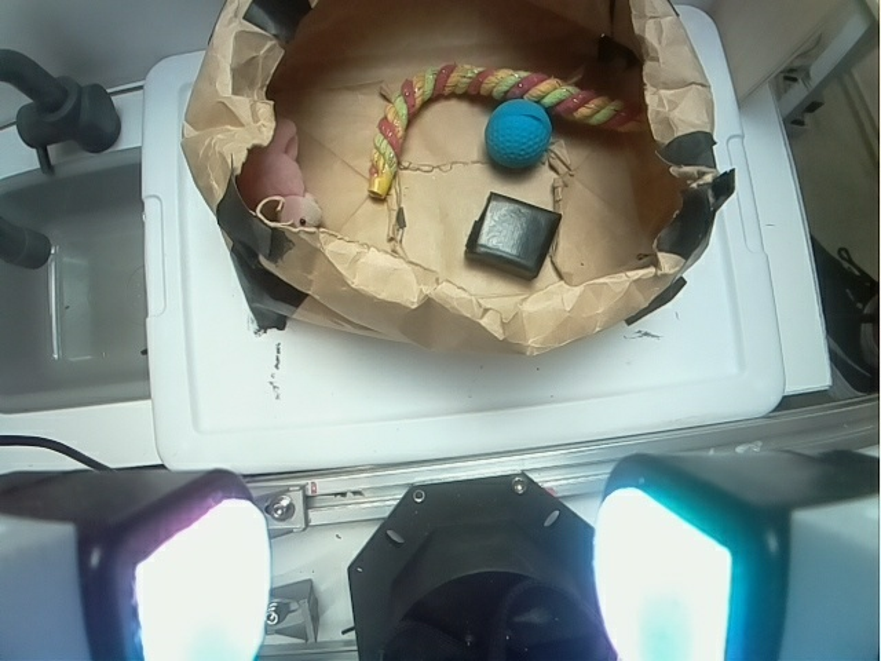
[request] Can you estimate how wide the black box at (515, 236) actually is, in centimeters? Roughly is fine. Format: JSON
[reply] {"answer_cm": 5}
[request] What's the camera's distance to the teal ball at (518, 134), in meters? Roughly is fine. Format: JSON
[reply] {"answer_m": 0.27}
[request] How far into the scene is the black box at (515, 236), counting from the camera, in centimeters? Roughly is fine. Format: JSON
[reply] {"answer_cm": 28}
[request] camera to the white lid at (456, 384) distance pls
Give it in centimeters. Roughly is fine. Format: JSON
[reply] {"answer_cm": 29}
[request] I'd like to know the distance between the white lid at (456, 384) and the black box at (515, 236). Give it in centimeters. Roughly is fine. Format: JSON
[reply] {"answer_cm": 10}
